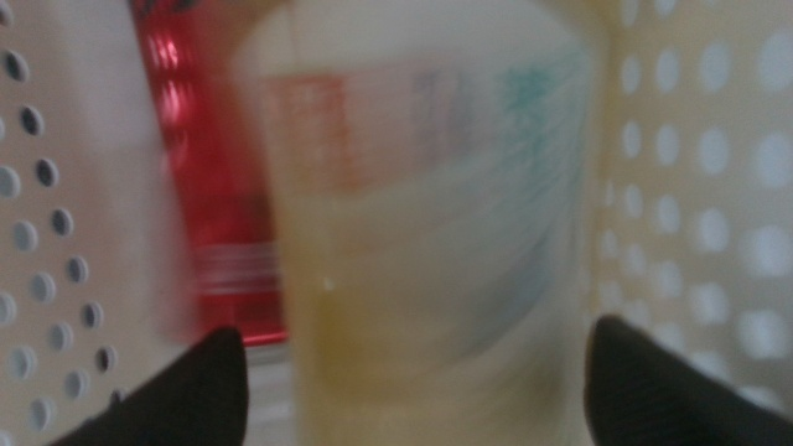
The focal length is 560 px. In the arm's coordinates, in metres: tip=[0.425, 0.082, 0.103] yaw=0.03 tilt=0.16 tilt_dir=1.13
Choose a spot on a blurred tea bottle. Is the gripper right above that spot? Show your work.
Blurred tea bottle: at (428, 236)
Going straight down, the gripper lands at: (391, 261)
Gap right in the picture ≈ 0.013 m
Gap up in the picture ≈ 0.009 m
Picture right, in the arm's axes = (cos(yaw), sin(yaw)) = (cos(0.03), sin(0.03)) = (1.000, 0.030)
Picture up, in the arm's axes = (-sin(yaw), cos(yaw)) = (-0.030, 1.000)
Move = gap right × picture right + gap up × picture up = 0.013 × (1.000, 0.030) + 0.009 × (-0.030, 1.000) = (0.013, 0.009) m
Goal = tip + move = (0.425, 0.082) + (0.013, 0.009) = (0.438, 0.091) m
Length of the move = √(0.013² + 0.009²) = 0.016 m
Lined up (within 0.02 m)? 0.016 < 0.02, so yes
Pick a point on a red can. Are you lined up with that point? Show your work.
Red can: at (205, 185)
Going straight down, the gripper lands at: (391, 261)
Gap right in the picture ≈ -0.063 m
Gap up in the picture ≈ 0.030 m
Picture right, in the arm's axes = (cos(yaw), sin(yaw)) = (cos(0.03), sin(0.03)) = (1.000, 0.030)
Picture up, in the arm's axes = (-sin(yaw), cos(yaw)) = (-0.030, 1.000)
Move = gap right × picture right + gap up × picture up = -0.063 × (1.000, 0.030) + 0.030 × (-0.030, 1.000) = (-0.064, 0.028) m
Goal = tip + move = (0.425, 0.082) + (-0.064, 0.028) = (0.361, 0.110) m
Length of the move = √((-0.064)² + 0.028²) = 0.070 m
Lined up (within 0.02 m)? 0.070 ≥ 0.02, so no
